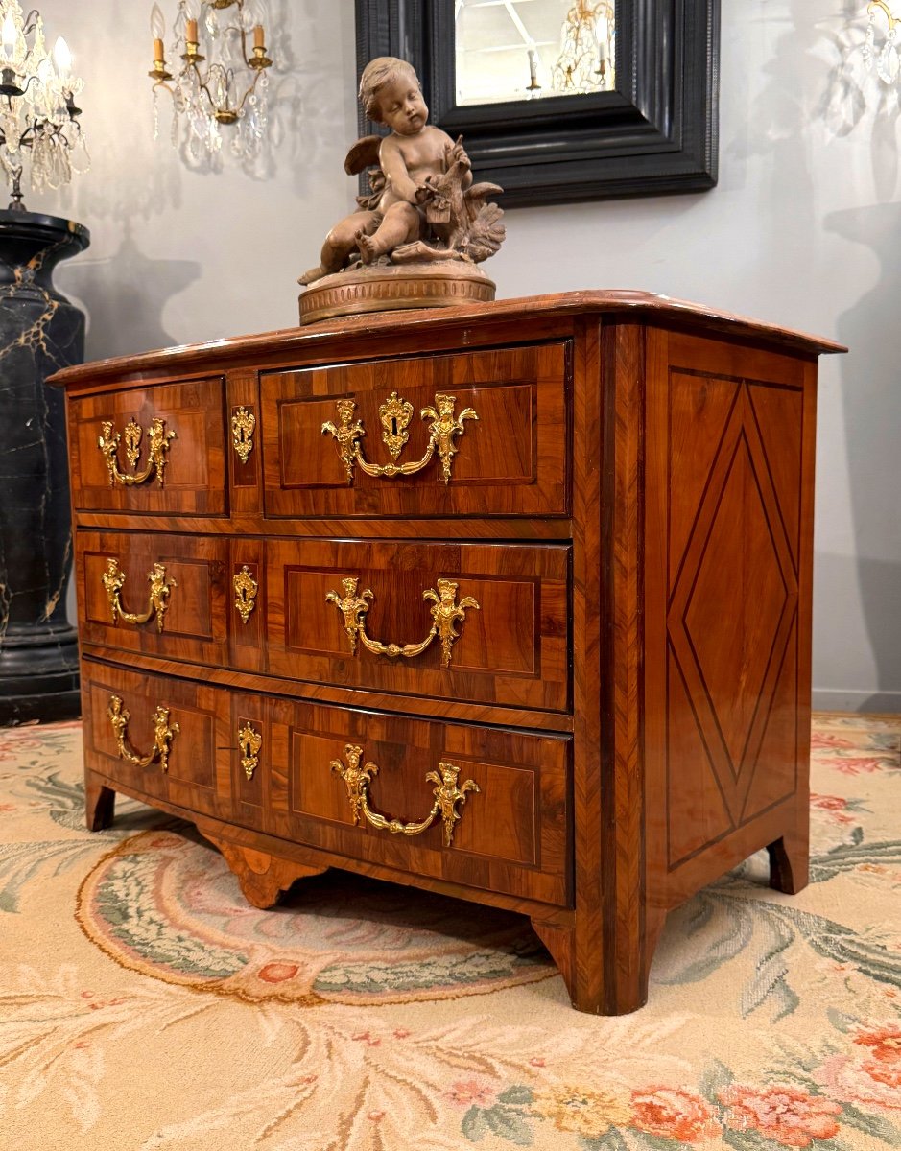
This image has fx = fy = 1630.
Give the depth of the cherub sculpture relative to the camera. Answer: 8.7 feet
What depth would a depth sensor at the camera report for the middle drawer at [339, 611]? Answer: 8.1 feet
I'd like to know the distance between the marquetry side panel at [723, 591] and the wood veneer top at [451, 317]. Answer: 1.9 feet
